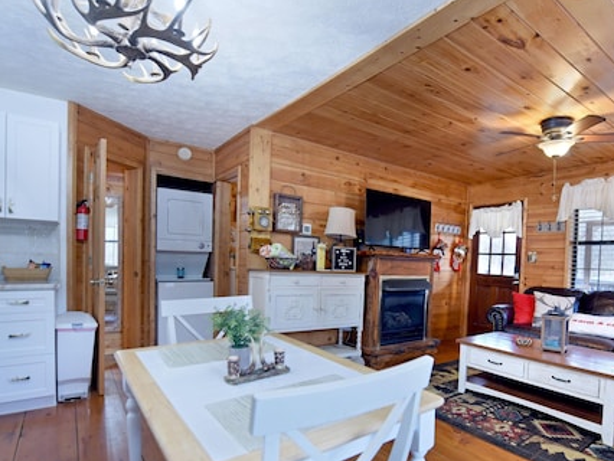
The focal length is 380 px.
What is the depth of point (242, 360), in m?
1.38
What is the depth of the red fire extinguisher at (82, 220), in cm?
319.5
